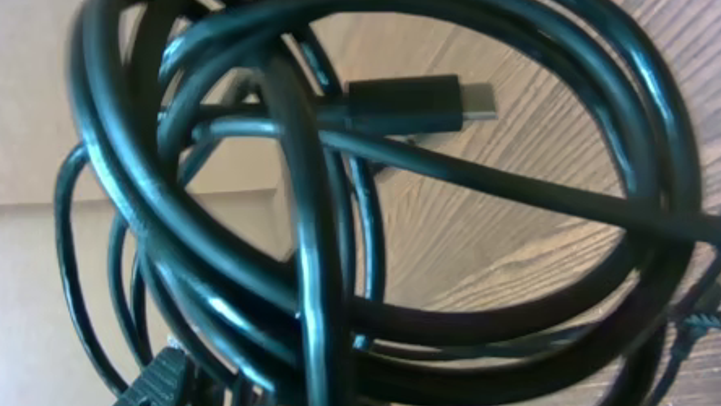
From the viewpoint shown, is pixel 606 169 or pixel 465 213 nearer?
pixel 606 169

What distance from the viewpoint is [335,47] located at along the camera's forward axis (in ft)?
2.419

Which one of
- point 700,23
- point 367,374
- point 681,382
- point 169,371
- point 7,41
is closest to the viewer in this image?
point 367,374

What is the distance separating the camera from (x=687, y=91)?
0.995ft

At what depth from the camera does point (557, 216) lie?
409mm

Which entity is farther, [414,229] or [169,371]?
[414,229]

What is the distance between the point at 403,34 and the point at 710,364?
1.363 ft

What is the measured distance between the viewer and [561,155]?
1.286 ft

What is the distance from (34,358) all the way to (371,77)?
0.769m

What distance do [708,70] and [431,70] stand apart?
0.910 feet

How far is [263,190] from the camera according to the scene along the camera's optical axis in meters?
1.131

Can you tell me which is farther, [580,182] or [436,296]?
[436,296]

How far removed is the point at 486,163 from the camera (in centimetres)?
47.1

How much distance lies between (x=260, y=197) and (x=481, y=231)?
0.734m

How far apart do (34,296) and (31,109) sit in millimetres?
403

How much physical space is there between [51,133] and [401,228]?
55.4 centimetres

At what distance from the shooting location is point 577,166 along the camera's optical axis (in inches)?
14.98

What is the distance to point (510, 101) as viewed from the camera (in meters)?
0.435

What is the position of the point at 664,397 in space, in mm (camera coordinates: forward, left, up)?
(334, -189, -120)

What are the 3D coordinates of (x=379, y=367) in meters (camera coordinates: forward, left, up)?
(0.098, -0.003, -0.031)

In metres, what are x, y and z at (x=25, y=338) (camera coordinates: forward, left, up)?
(0.913, 0.600, -0.242)

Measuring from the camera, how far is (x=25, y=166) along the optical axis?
33.04 inches

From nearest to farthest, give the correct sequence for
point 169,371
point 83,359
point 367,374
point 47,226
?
point 367,374, point 169,371, point 83,359, point 47,226
